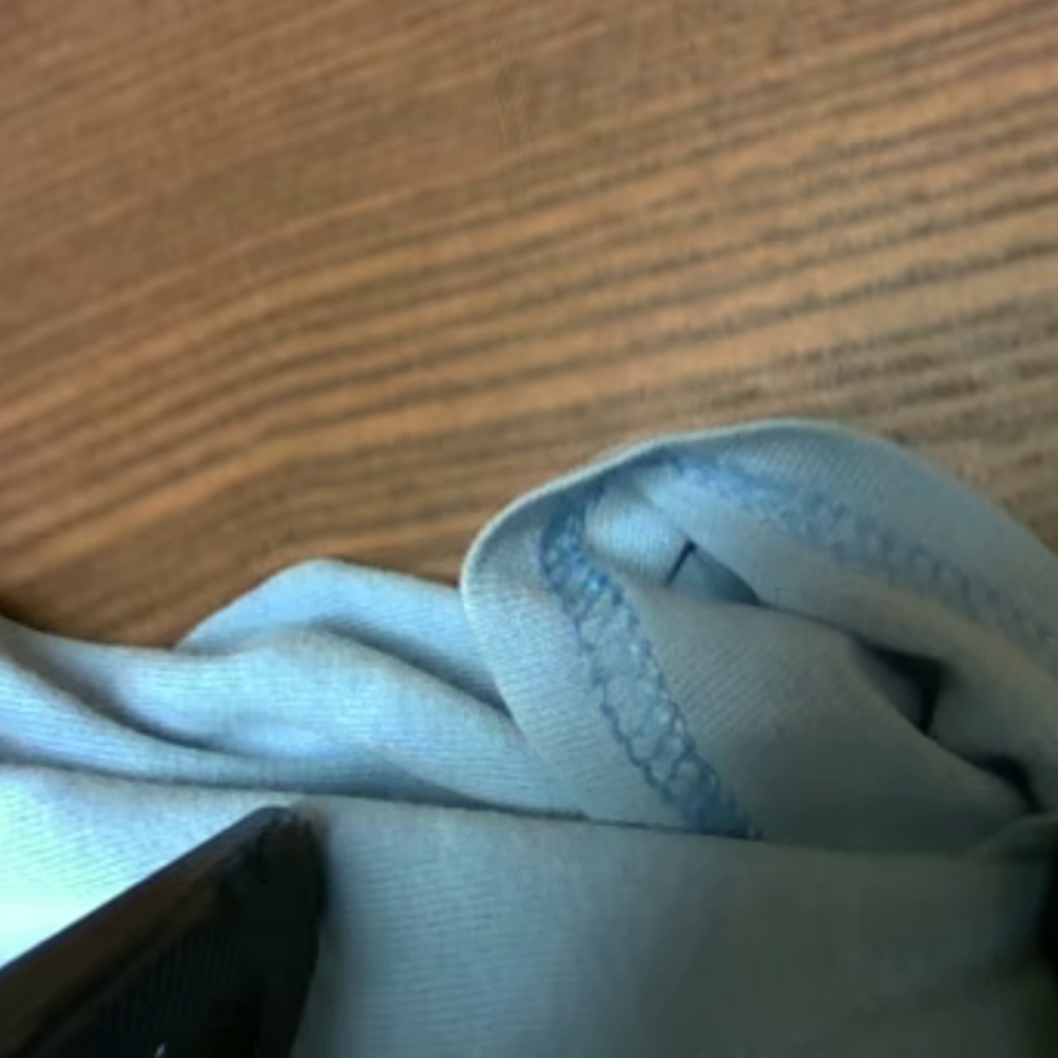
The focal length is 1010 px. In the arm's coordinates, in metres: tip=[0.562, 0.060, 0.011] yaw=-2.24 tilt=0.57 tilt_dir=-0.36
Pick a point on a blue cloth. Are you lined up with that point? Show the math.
Blue cloth: pixel (685, 765)
Going straight down, the gripper lands at: (695, 845)
Error right in the picture ≈ -0.001 m
Error up in the picture ≈ 0.008 m
Picture right, in the arm's axes = (cos(yaw), sin(yaw)) = (cos(-2.24), sin(-2.24)) = (-0.620, -0.784)
Picture up, in the arm's axes = (-sin(yaw), cos(yaw)) = (0.784, -0.620)
Move = error right × picture right + error up × picture up = -0.001 × (-0.620, -0.784) + 0.008 × (0.784, -0.620) = (0.007, -0.004) m
New position = tip + move = (0.562, 0.060) + (0.007, -0.004) = (0.569, 0.056) m
Length of the move = √(0.007² + (-0.004)²) = 0.008 m
Lined up (within 0.02 m)? 0.008 < 0.02, so yes
